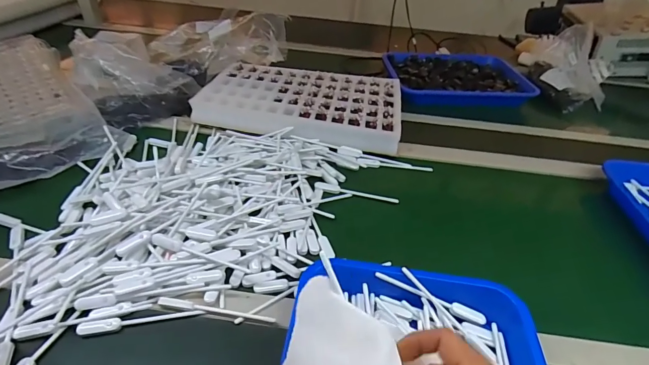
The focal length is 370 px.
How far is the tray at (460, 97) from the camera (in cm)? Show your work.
Opposite edges: (388, 76), (528, 79)
Actual size ≈ 37.6 cm
Size in the image = √((528 − 388)² + (79 − 76)²) = 140 px
Depth = focal length × actual size ÷ size in the image = 370 × 37.6 ÷ 140 = 99.4 cm
